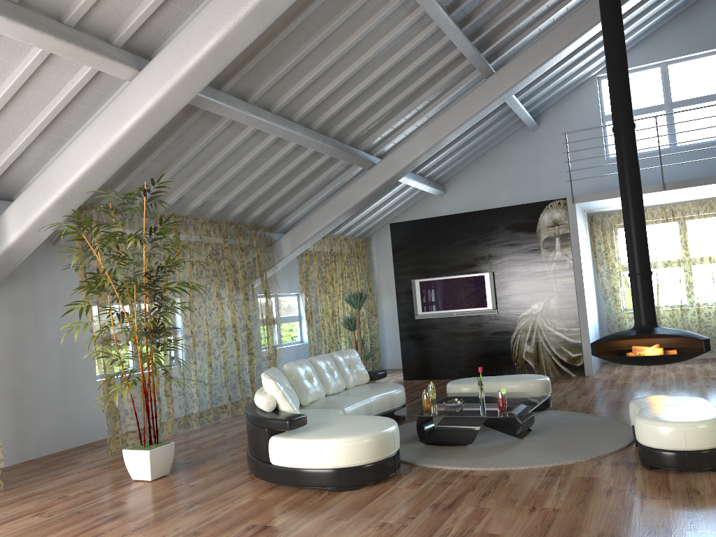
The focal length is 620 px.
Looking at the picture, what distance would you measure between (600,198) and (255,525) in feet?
23.0

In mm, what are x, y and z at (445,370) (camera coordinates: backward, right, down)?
(-9873, 1386, 1631)

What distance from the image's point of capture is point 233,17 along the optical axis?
440 cm

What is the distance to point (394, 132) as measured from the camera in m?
8.77

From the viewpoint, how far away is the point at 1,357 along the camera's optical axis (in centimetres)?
620

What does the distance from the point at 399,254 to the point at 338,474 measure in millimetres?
6191

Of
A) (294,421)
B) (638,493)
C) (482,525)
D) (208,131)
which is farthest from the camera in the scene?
(208,131)

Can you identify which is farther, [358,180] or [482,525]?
[358,180]

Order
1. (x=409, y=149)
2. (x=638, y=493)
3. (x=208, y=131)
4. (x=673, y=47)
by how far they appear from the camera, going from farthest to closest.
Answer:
(x=673, y=47) → (x=409, y=149) → (x=208, y=131) → (x=638, y=493)

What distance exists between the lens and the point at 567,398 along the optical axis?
23.7ft

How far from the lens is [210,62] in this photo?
15.2 feet

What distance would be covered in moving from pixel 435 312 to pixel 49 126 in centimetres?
634

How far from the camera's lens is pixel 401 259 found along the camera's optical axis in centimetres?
1023

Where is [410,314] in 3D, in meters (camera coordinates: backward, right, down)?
(-10.15, 0.86, 0.75)

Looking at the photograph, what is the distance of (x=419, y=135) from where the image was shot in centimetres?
842

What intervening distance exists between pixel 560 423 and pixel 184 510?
3513 millimetres

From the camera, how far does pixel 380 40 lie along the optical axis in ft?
21.5

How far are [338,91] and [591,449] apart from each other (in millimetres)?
4550

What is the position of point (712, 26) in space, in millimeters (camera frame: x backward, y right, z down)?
(-9768, 5579, -3806)

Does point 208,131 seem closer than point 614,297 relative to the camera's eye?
Yes

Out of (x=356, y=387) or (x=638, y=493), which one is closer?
(x=638, y=493)

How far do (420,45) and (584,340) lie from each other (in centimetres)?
479

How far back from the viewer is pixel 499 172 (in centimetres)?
1122
